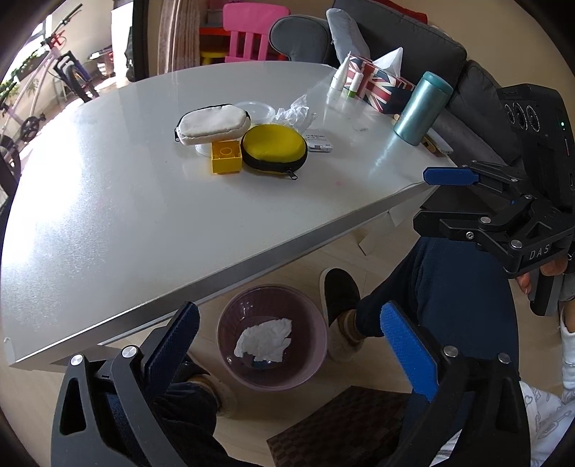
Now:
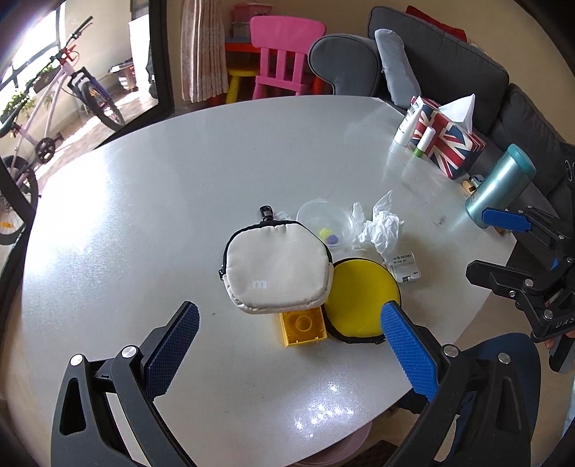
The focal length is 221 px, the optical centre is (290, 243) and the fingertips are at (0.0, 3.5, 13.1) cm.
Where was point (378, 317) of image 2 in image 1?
[283, 150]
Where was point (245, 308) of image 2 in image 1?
[187, 138]
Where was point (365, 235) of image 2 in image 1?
[280, 115]
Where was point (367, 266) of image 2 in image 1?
[277, 126]
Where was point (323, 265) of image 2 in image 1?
[241, 117]
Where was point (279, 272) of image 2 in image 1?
[212, 121]
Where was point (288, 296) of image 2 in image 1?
[214, 128]
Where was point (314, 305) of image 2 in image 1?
[232, 134]
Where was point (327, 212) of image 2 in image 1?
[256, 108]
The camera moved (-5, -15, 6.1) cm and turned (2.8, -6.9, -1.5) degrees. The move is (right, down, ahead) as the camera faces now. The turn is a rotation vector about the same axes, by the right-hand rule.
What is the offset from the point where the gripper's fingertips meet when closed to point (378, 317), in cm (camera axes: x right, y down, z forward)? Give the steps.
Match in image 1: (283, 150)
Lens distortion: too large to triangulate
Depth by eye ≈ 16.3 cm
Right of the camera ≈ 7.2 cm
Down from the camera ≈ 6.0 cm
Offset = (right, down, depth) − fingertips = (7.2, 6.0, 16.3) − (0.0, 3.5, 13.1) = (7.2, 2.5, 3.2) cm
Is that point where the fingertips would close? no
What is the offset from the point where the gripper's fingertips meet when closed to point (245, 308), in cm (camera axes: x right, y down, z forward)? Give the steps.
Match in image 1: (187, 138)
Lens distortion: too large to triangulate
Depth by eye ≈ 15.1 cm
Right of the camera ≈ -3.2 cm
Down from the camera ≈ 4.6 cm
Offset = (right, down, depth) − fingertips = (-3.2, 4.6, 15.1) − (0.0, 3.5, 13.1) = (-3.2, 1.1, 2.0) cm
Is that point where the fingertips would close? no
